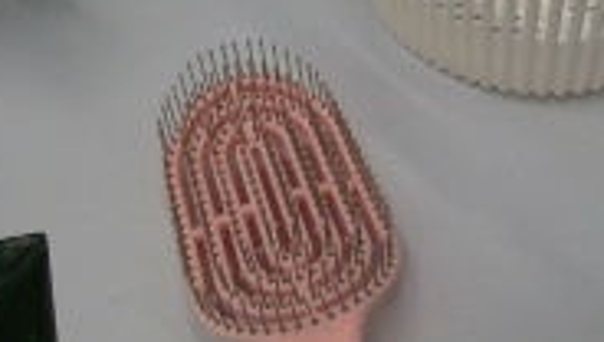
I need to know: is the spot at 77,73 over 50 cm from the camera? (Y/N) N
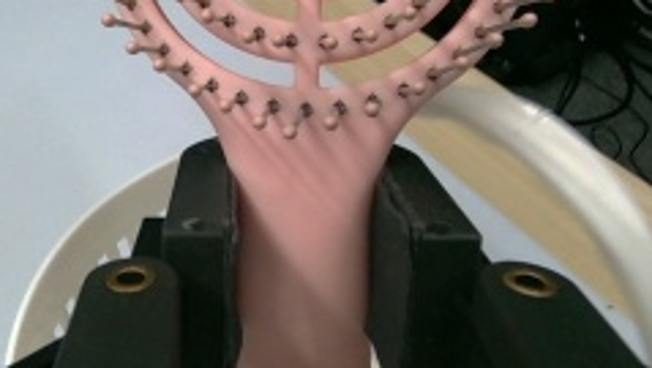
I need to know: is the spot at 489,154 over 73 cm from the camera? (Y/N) N
